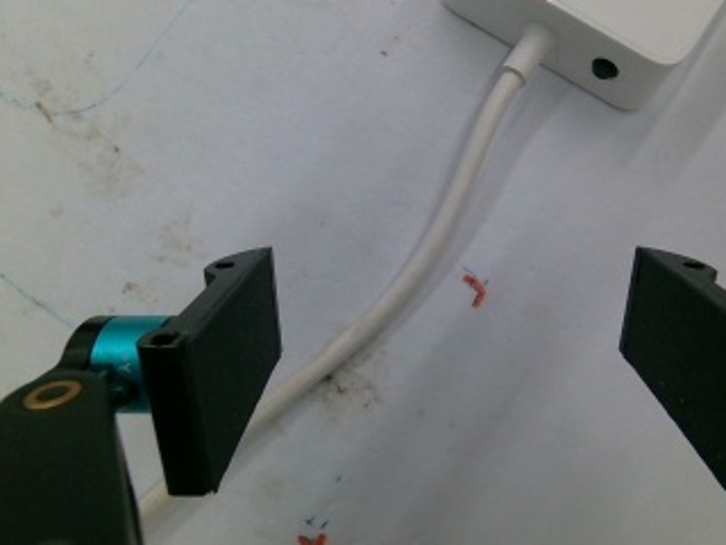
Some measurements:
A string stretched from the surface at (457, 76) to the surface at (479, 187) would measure 43 mm.
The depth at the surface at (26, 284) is 187 mm.
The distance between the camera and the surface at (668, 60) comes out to 139 mm.
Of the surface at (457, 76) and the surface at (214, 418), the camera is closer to the surface at (214, 418).
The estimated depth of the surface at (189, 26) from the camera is 195 mm.
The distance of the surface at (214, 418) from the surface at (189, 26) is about 171 mm.
